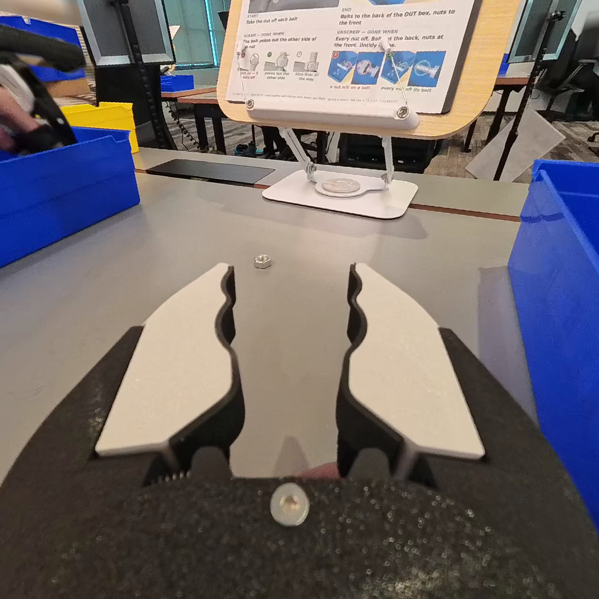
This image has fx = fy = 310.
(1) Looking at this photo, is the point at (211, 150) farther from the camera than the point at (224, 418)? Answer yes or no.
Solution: Yes.
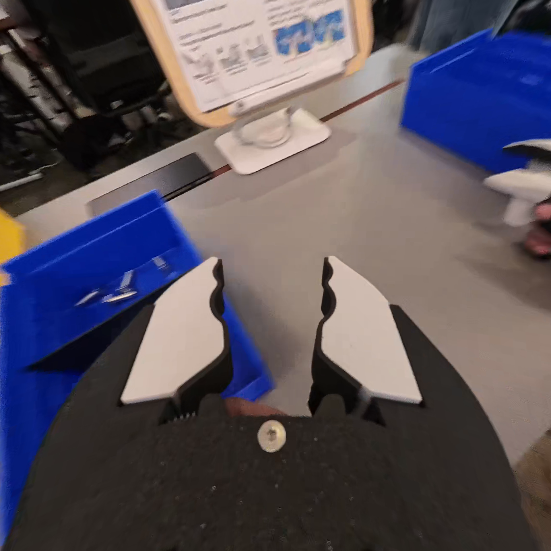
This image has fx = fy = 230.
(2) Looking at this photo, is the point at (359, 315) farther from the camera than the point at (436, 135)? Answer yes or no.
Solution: No.
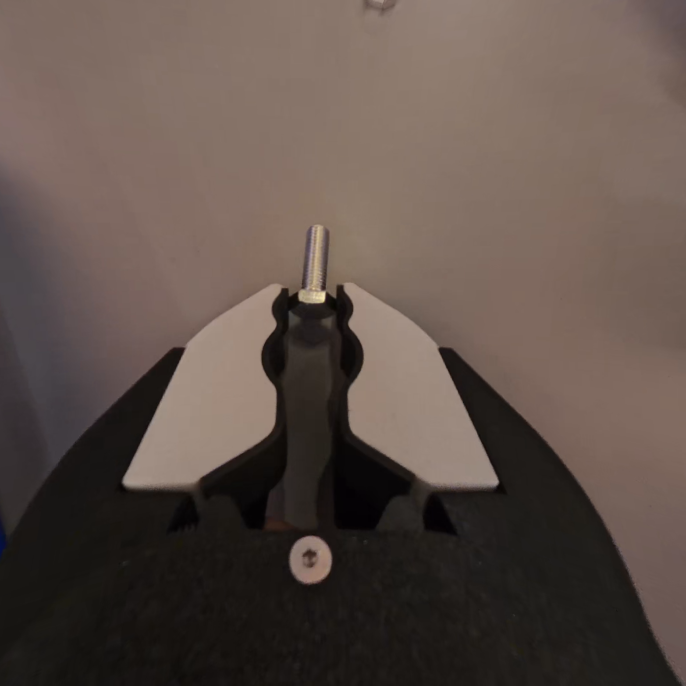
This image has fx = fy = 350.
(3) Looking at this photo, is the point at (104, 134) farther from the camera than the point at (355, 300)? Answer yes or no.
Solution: Yes.
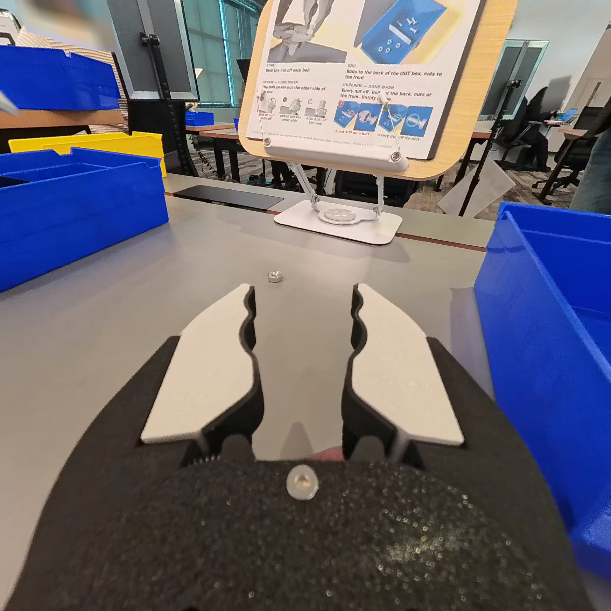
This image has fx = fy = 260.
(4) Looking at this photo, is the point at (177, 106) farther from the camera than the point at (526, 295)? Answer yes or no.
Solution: Yes.
